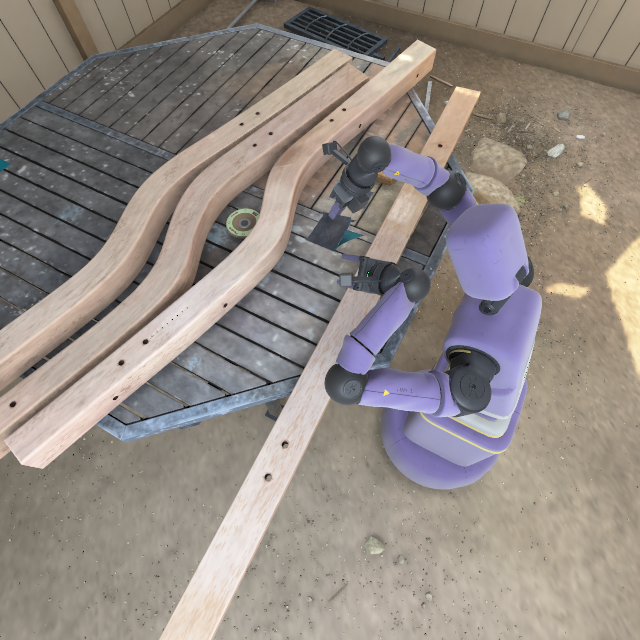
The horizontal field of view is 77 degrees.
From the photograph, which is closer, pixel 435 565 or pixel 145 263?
pixel 145 263

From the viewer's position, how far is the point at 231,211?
1.149m

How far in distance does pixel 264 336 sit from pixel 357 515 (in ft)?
2.907

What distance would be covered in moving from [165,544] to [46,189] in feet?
4.103

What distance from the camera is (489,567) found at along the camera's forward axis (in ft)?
4.562

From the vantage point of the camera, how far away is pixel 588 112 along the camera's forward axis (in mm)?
2487

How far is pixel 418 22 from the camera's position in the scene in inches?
111.84

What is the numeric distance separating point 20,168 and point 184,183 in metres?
0.561

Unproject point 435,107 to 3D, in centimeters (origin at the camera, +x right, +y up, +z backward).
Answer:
(72.9, 134.2, -252.5)

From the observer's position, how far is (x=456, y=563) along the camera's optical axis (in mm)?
1396

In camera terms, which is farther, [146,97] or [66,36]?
[66,36]

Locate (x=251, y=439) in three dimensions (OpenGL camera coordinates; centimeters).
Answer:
(-27.4, -47.8, -159.8)

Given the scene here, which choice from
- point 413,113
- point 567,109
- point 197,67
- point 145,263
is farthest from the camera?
point 567,109

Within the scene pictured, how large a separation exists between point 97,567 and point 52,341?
954 millimetres

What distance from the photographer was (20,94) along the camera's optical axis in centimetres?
225.2

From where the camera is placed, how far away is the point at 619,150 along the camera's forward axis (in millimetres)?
2328

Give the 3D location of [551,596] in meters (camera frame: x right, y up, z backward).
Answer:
(0.781, -0.933, -1.349)

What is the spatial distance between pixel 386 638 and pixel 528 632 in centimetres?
46.5

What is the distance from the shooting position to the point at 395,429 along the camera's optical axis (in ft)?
4.661

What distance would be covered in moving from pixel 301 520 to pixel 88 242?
1165 mm

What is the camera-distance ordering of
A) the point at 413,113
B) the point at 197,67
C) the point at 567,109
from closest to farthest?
the point at 413,113 → the point at 197,67 → the point at 567,109

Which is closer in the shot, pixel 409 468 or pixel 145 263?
pixel 145 263

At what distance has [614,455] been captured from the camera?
155.5 cm
